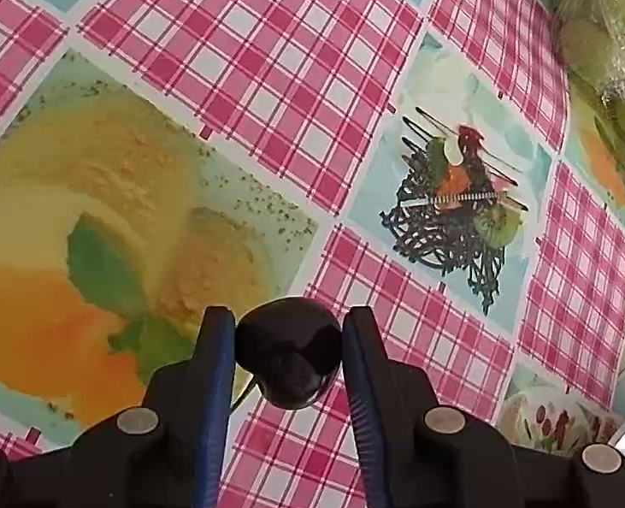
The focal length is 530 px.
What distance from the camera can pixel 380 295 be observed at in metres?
0.21

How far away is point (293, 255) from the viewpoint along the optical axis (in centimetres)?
19.5

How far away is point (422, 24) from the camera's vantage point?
248 millimetres

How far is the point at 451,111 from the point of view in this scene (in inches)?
9.87

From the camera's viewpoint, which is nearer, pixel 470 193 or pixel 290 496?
pixel 290 496

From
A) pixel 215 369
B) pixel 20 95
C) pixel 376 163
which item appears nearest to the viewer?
pixel 215 369

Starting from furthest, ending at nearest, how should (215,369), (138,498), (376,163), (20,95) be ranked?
(376,163) > (20,95) > (215,369) > (138,498)

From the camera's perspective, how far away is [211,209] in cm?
17.9

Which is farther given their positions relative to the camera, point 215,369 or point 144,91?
point 144,91

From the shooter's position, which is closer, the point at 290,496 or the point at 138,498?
the point at 138,498

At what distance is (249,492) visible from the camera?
173 mm

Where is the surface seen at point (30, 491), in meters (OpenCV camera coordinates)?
(-0.041, 0.037, 0.065)

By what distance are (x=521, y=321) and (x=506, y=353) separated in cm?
2.1

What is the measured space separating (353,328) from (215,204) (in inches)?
3.51

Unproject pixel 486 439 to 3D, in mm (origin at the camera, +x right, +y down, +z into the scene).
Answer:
(26, 29, 74)

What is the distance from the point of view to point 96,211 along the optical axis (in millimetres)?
158

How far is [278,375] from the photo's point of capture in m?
0.12

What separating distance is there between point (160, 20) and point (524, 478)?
0.18 m

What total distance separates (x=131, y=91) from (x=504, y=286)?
0.647 ft

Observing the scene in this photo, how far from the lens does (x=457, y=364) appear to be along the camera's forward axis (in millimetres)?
232

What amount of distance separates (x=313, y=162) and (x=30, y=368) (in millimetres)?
128

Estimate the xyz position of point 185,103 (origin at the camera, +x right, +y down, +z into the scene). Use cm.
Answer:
(-4.5, -5.3, 17.8)

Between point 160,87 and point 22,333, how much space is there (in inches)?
3.79
